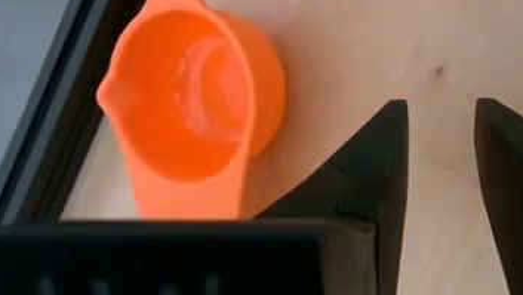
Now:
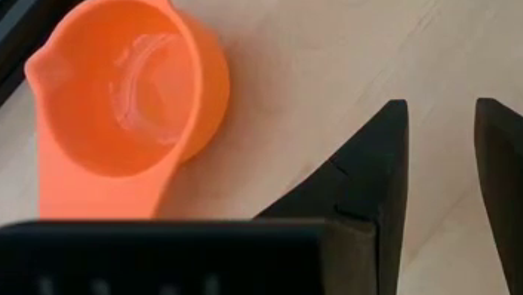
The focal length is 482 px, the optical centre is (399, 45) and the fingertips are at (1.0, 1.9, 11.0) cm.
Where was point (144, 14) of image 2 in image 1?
[188, 22]
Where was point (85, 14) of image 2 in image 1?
[134, 35]
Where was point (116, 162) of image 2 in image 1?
[193, 166]
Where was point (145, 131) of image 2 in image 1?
[217, 132]
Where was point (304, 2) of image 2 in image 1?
out of view
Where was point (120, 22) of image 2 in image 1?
[169, 35]
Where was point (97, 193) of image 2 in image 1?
[182, 197]
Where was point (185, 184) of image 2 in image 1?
[267, 175]
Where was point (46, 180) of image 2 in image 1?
[137, 190]
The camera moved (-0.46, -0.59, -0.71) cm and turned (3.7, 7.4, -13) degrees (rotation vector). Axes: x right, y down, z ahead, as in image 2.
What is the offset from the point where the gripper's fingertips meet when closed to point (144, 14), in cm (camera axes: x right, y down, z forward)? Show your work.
Match in image 1: (188, 22)
Lens distortion: small
Corrected for the turn = (188, 22) rotated by (-3.7, -7.4, 13) degrees = (119, -5)
Shift in x = 119 - 144 = -25 px
Pixels from centre = 119 - 399 = -280 px
Depth = (focal length · move right - pixels from centre · move ahead) / shift = (482 · (-0.46) - (-280) · (-0.71)) / (-25) = (-221.72 - 198.8) / (-25) = -420.52 / (-25) = 16.8 cm
Right of the camera = (x - centre x) · depth / focal length = (144 - 399) · 16.8 / 482 = -8.9 cm
Down from the camera = (y - centre y) · depth / focal length = (14 - 45) · 16.8 / 482 = -1.1 cm
From the fingertips = (right, down, depth) - fingertips = (-8.9, -1.1, 16.8) - (1.0, 1.9, 11.0) = (-9.9, -3.0, 5.8) cm
If I closed now, would that point be between the fingertips? no
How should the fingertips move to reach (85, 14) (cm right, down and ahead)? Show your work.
Match in image 1: (134, 35)
Lens distortion: small
Corrected for the turn = (134, 35) rotated by (-3.7, -7.4, 13) degrees = (54, -5)
Shift in x = 54 - 85 = -31 px
Pixels from centre = 54 - 399 = -345 px
Depth = (focal length · move right - pixels from centre · move ahead) / shift = (482 · (-0.46) - (-345) · (-0.71)) / (-31) = (-221.72 - 244.95) / (-31) = -466.67 / (-31) = 15.1 cm
Right of the camera ≈ -10.0 cm
Down from the camera ≈ -1.0 cm
From the fingertips = (right, down, depth) - fingertips = (-10.0, -1.0, 15.1) - (1.0, 1.9, 11.0) = (-11.0, -2.9, 4.1) cm
If I closed now, would that point be between the fingertips? no
